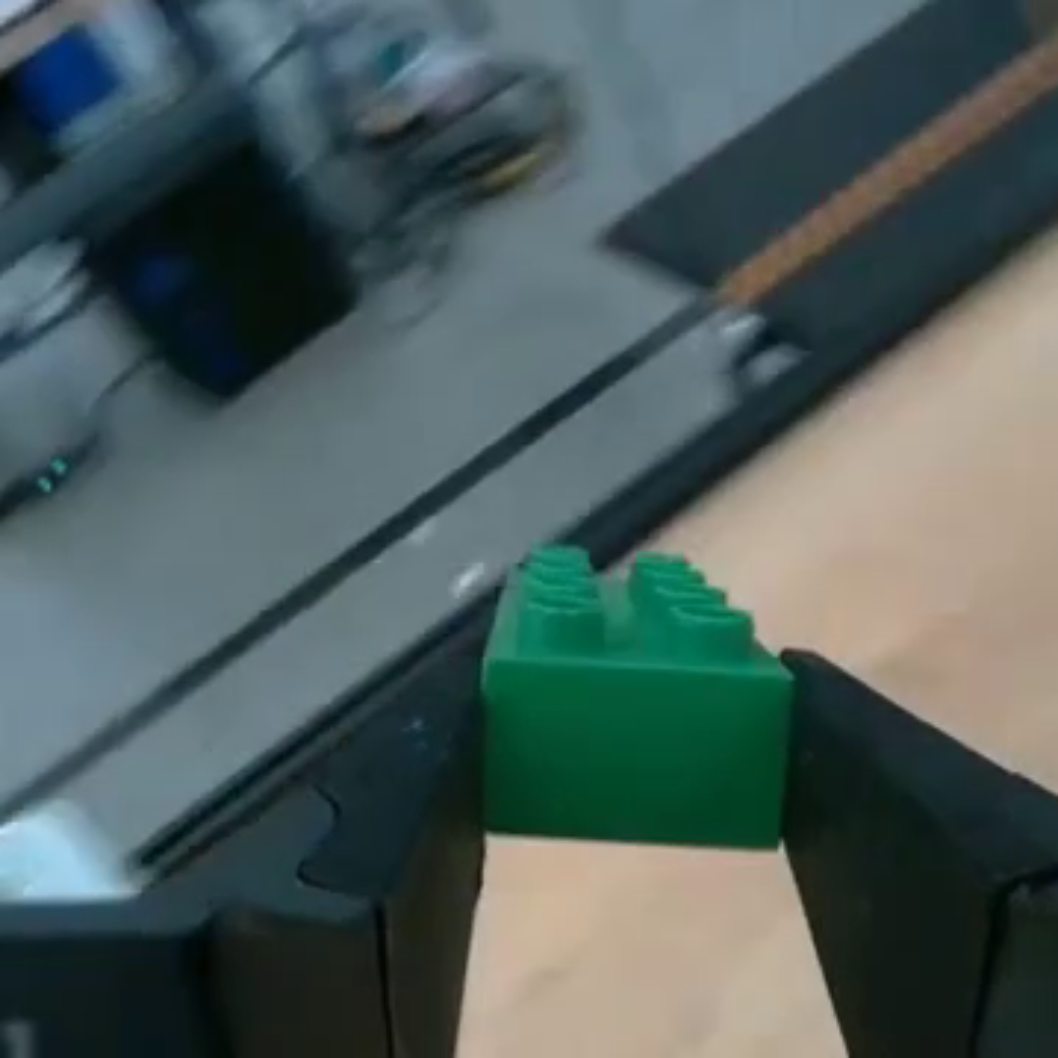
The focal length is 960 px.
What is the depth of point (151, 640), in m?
1.844
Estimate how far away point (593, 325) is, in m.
2.059
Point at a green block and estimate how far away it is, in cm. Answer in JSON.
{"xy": [638, 691], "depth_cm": 9.5}
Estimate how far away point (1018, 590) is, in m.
0.345
